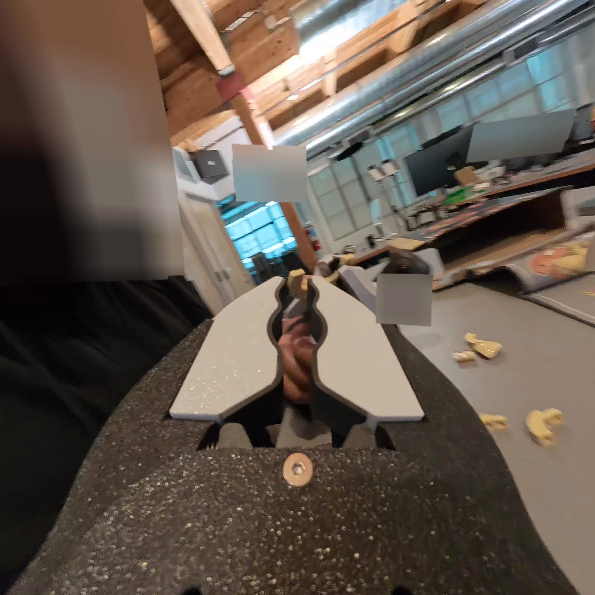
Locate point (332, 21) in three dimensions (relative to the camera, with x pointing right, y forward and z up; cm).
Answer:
(29.5, 211.0, 233.5)

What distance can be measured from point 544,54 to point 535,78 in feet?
1.291

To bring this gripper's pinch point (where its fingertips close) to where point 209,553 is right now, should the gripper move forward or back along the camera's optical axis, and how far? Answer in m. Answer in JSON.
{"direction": "back", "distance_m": 0.105}

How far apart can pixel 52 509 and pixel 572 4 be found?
7.531m

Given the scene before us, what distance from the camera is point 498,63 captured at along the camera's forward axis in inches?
191.51

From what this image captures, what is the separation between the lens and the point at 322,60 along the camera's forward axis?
3630mm

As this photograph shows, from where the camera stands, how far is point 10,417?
156 millimetres

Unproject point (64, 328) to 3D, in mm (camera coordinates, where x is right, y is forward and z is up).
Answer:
(-194, 208, -25)

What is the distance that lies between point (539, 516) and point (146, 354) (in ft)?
1.008

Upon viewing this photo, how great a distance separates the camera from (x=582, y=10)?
434.7 centimetres

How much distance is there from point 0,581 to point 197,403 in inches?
7.04

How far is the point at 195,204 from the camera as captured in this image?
3791mm

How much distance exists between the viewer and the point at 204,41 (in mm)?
2315

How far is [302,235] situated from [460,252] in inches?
104.59

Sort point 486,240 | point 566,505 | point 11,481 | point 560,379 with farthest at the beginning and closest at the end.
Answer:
point 486,240
point 560,379
point 11,481
point 566,505

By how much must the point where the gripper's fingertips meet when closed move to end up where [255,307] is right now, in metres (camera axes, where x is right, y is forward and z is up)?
(-0.017, -0.043, -0.014)

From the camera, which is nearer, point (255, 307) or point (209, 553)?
point (209, 553)

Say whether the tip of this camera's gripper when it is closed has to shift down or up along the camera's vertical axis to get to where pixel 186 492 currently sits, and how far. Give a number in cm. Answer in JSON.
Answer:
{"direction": "down", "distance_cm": 4.6}

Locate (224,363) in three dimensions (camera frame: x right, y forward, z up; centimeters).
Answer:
(-2.3, 7.7, -2.0)

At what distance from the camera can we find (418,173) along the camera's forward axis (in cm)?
470.5

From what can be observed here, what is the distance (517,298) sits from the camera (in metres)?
0.309

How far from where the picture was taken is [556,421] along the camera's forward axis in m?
0.159

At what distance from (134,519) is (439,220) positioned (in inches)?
31.46

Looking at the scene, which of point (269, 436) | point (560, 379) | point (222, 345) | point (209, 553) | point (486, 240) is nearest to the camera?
point (209, 553)

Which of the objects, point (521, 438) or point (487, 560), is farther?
point (521, 438)

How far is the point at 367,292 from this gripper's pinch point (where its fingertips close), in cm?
4.9

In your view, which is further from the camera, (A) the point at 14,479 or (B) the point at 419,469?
(A) the point at 14,479
